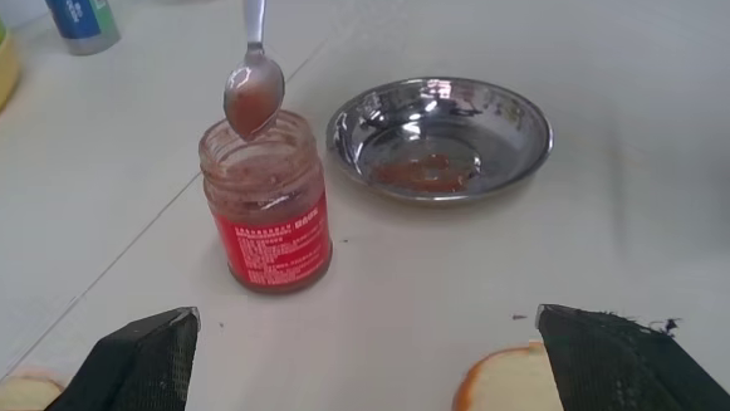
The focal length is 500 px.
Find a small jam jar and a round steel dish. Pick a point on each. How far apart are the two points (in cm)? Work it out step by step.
Small jam jar: pixel (265, 181), depth ~ 20.8 cm
Round steel dish: pixel (435, 142), depth ~ 33.9 cm
Offset in the image plane ~ 11.2 cm
Depth offset = 33.9 - 20.8 = 13.1 cm
Distance = sqrt(offset in the image plane**2 + depth offset**2) = sqrt(11.2**2 + 13.1**2) = 17.2 cm
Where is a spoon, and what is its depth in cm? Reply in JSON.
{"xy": [254, 87], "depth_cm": 21.5}
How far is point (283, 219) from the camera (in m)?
0.219
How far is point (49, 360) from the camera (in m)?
0.244
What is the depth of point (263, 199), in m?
0.212
